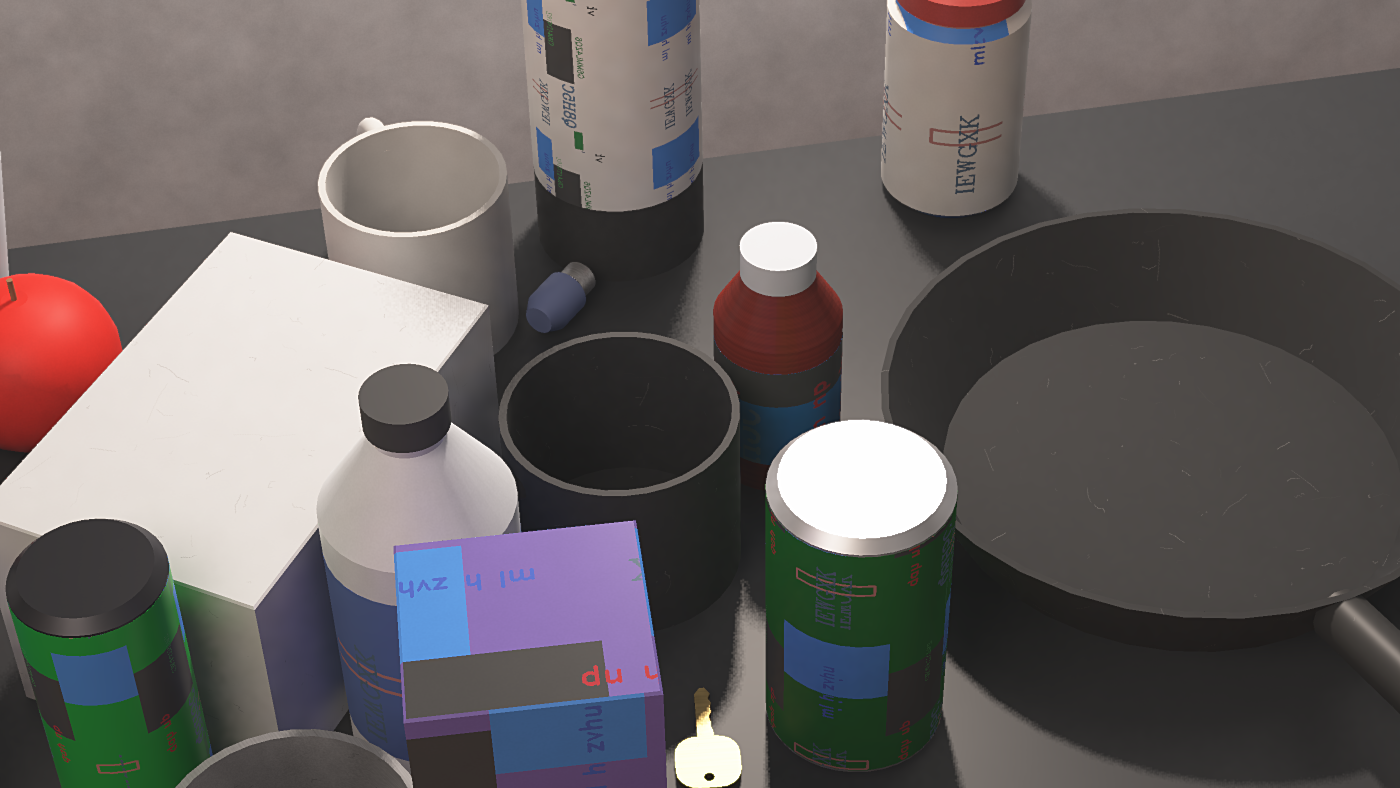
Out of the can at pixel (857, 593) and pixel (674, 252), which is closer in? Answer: can at pixel (857, 593)
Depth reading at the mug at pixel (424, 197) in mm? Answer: 1136
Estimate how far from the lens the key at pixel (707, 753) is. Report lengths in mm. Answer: 946
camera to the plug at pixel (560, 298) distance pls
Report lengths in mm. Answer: 1115
